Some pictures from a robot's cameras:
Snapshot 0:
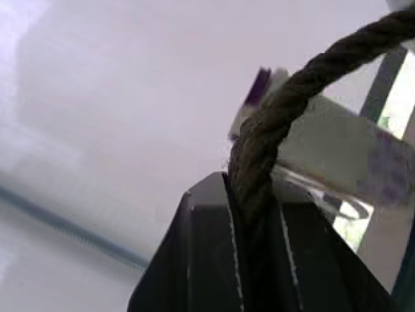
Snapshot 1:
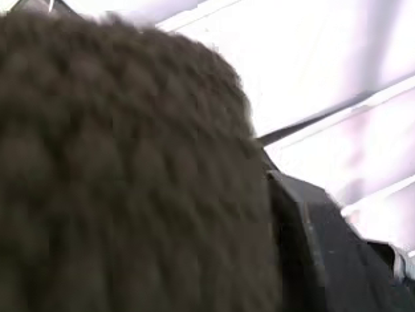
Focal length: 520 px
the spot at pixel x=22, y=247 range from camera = 0.06 m.
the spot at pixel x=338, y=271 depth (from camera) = 0.07 m.
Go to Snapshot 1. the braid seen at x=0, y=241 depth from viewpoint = 0.06 m.
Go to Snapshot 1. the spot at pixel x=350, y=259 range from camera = 0.07 m.
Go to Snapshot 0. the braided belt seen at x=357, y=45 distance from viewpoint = 0.08 m.
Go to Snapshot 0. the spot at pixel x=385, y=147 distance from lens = 0.47 m.
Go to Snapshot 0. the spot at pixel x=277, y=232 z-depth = 0.07 m.
